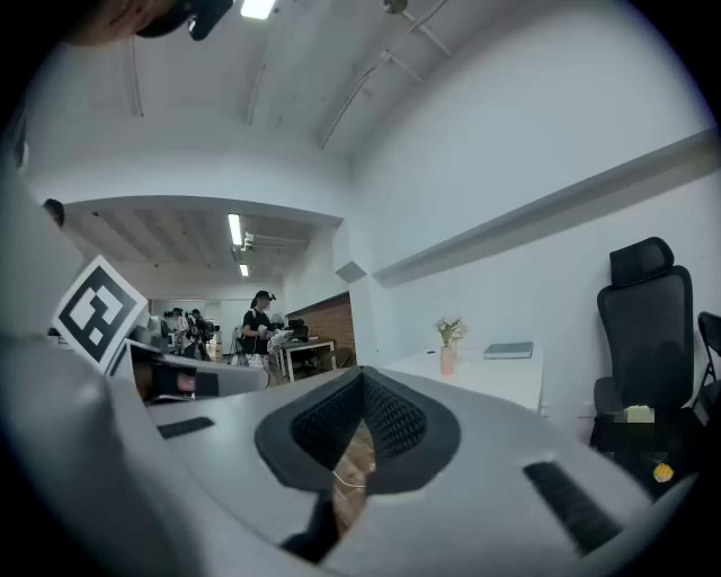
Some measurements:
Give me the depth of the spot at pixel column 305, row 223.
about 352.9 cm
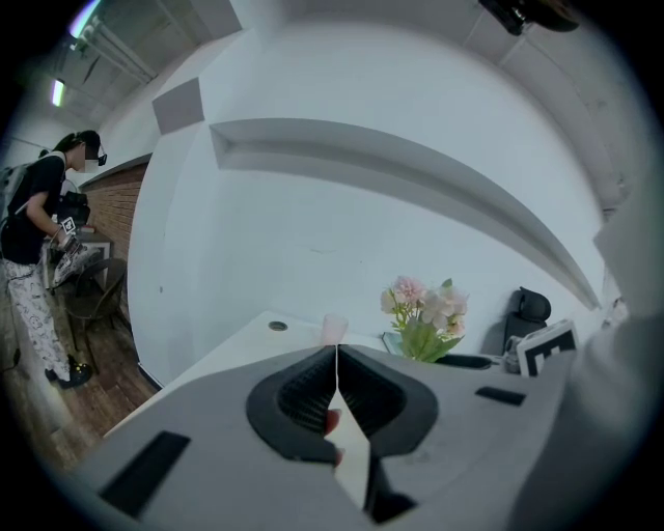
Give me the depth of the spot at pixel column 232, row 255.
about 61.2 cm
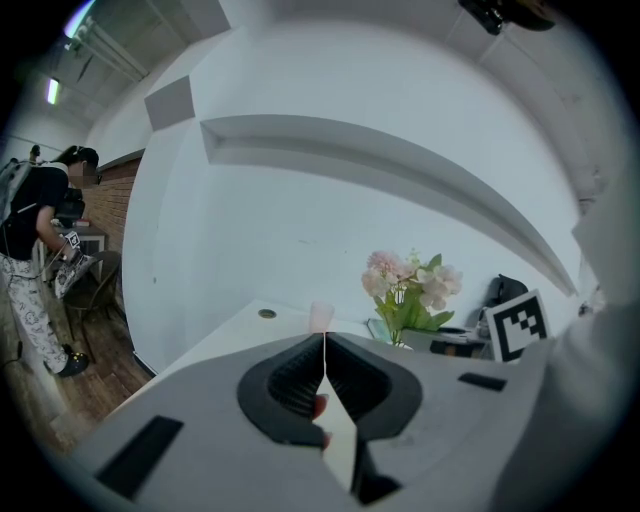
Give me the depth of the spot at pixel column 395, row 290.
about 20.7 cm
